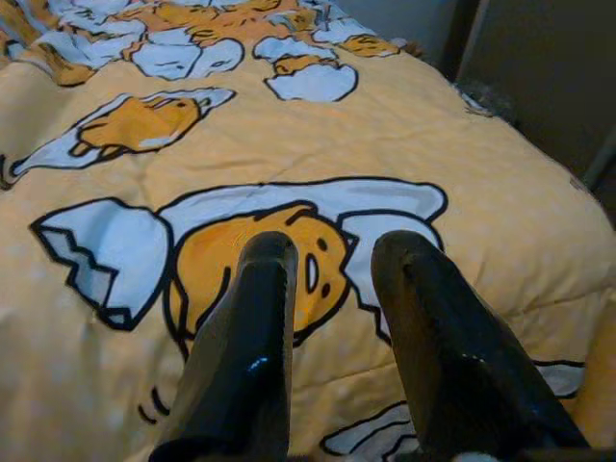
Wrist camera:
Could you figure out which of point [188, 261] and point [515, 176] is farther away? point [515, 176]
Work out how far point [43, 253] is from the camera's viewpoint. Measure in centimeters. about 27.7 cm
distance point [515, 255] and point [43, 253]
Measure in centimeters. about 37.8 cm
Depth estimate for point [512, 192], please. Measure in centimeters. about 37.8 cm
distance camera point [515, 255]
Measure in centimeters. about 34.0 cm
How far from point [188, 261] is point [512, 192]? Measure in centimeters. about 31.0 cm
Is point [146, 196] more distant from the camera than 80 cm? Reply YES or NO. NO
